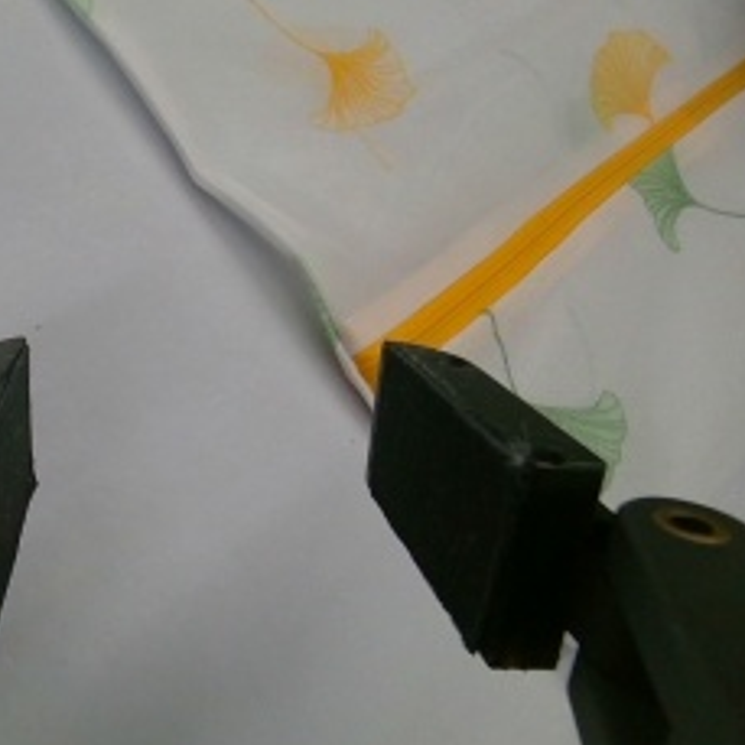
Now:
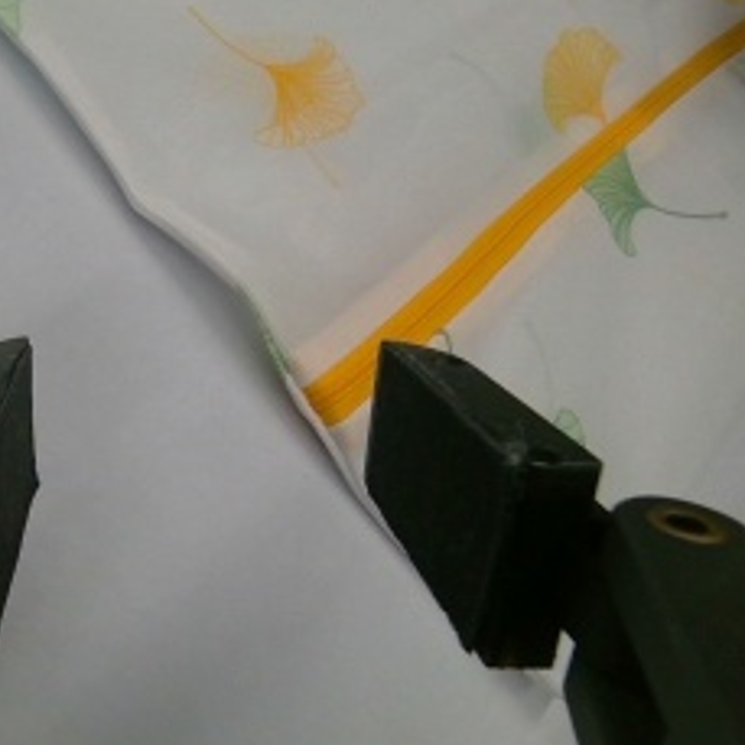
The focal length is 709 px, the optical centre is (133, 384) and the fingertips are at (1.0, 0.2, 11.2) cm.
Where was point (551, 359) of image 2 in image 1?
[593, 346]
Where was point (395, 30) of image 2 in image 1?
[446, 25]
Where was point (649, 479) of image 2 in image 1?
[688, 471]
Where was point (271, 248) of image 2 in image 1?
[325, 224]
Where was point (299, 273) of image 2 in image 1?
[352, 248]
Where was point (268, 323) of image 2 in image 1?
[321, 292]
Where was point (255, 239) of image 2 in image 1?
[309, 214]
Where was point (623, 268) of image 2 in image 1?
[667, 262]
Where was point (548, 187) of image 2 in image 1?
[594, 180]
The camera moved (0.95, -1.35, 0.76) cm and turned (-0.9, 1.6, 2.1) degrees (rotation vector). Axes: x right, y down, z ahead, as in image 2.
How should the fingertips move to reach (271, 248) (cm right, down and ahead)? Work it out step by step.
Match in image 1: (325, 224)
Lens distortion: small
Corrected for the turn = (325, 224) rotated by (0.9, -1.6, -2.1) degrees = (298, 207)
Parallax in y = 207 - 248 = -41 px
Pixels from centre = 207 - 384 = -177 px
Depth = (focal length * move down - pixels from centre * move ahead) / parallax = (709 * (-1.35) - (-177) * 0.76) / (-41) = (-957.15 - (-134.52)) / (-41) = -822.63 / (-41) = 20.1 cm
Right of the camera = (x - centre x) * depth / focal length = (271 - 133) * 20.1 / 709 = 3.9 cm
Down from the camera = (y - centre y) * depth / focal length = (248 - 384) * 20.1 / 709 = -3.9 cm
From the fingertips = (right, down, depth) - fingertips = (3.9, -3.9, 20.1) - (1.0, 0.2, 11.2) = (2.9, -4.1, 8.9) cm
If I closed now, would that point be between the fingertips? no
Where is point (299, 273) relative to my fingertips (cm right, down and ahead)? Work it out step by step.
Match in image 1: (352, 248)
Lens distortion: small
Corrected for the turn = (352, 248) rotated by (0.9, -1.6, -2.1) degrees = (326, 230)
Parallax in y = 230 - 273 = -43 px
Pixels from centre = 230 - 384 = -154 px
Depth = (focal length * move down - pixels from centre * move ahead) / parallax = (709 * (-1.35) - (-154) * 0.76) / (-43) = (-957.15 - (-117.04)) / (-43) = -840.11 / (-43) = 19.5 cm
Right of the camera = (x - centre x) * depth / focal length = (299 - 133) * 19.5 / 709 = 4.6 cm
Down from the camera = (y - centre y) * depth / focal length = (273 - 384) * 19.5 / 709 = -3.1 cm
From the fingertips = (right, down, depth) - fingertips = (4.6, -3.1, 19.5) - (1.0, 0.2, 11.2) = (3.6, -3.3, 8.3) cm
If I closed now, would that point be between the fingertips? no
